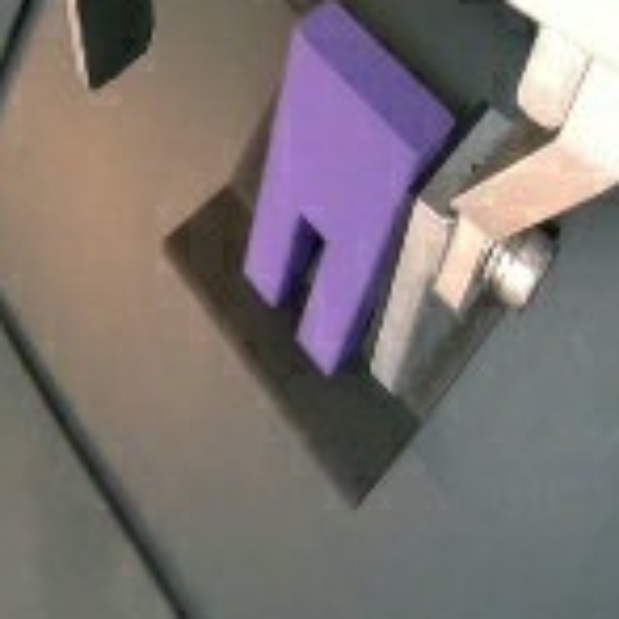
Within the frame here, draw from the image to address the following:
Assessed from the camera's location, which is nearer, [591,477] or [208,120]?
[591,477]

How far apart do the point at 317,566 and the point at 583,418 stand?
0.409 ft

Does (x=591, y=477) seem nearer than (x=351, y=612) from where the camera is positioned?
Yes

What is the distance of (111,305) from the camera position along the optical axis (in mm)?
350

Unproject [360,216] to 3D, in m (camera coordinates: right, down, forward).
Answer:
(0.016, -0.023, 0.224)

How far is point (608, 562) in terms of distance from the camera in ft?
0.87

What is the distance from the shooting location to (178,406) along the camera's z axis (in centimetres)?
33.7

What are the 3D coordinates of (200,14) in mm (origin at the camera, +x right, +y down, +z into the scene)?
(-53, -108, 315)

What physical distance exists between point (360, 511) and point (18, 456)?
19.2 cm

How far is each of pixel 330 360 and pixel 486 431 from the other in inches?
2.62

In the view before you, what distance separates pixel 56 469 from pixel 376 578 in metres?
0.18

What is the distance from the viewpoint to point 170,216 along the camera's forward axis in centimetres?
33.1

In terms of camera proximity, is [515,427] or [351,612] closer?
[515,427]

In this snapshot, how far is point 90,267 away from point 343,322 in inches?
6.60

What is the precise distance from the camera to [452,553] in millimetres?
287

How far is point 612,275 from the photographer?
25.7 cm

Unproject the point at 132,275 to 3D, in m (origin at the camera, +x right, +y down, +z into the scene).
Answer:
(-0.095, -0.014, 0.343)

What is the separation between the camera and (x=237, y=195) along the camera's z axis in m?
0.31

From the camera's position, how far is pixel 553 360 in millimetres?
267

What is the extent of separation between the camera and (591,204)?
0.846 feet

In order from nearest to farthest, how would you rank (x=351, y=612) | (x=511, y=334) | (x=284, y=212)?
1. (x=284, y=212)
2. (x=511, y=334)
3. (x=351, y=612)

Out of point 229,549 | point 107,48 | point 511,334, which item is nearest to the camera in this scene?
point 107,48

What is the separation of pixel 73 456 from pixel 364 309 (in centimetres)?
19.3
